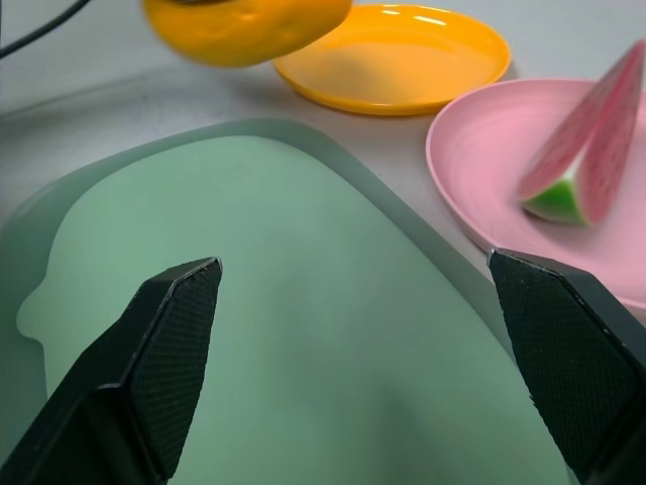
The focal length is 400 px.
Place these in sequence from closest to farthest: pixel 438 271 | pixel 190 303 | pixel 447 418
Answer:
pixel 190 303 < pixel 447 418 < pixel 438 271

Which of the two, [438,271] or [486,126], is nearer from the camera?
[438,271]

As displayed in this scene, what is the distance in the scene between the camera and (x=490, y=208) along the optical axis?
21.7 centimetres

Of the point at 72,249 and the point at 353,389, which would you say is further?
the point at 72,249

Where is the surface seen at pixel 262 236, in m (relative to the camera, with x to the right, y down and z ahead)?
(-0.029, -0.003, 0.210)

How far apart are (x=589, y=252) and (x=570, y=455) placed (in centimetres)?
15.2

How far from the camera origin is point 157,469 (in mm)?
66

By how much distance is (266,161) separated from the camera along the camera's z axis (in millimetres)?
254

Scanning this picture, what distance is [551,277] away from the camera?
77 mm

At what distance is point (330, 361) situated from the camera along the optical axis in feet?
0.530

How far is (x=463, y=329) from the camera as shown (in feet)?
0.553

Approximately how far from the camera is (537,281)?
0.081m

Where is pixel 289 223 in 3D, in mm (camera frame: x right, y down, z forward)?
(-15, -10, 216)

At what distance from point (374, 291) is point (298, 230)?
0.177 feet

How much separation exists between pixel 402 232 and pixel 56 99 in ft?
1.028

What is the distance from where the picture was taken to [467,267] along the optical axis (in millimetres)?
193

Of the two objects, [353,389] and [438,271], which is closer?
[353,389]

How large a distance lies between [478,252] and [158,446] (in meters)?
0.175

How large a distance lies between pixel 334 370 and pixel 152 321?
10.5 cm

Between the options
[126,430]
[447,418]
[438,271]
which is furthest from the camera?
[438,271]

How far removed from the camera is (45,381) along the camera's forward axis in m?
0.162

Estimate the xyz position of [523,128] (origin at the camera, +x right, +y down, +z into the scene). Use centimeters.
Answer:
(13.4, -7.4, 25.8)
